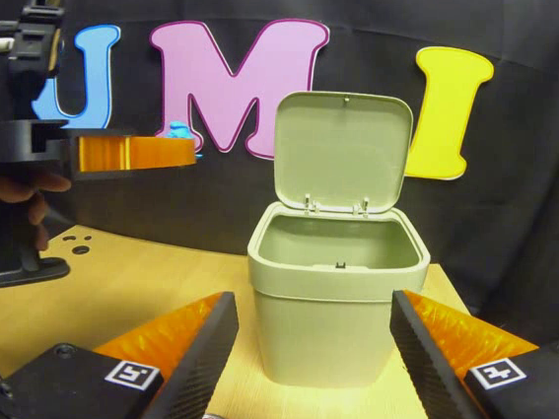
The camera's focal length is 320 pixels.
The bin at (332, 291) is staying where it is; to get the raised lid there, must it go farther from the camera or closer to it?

Closer

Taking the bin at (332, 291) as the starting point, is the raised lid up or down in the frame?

Up

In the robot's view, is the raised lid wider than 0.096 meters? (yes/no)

Yes

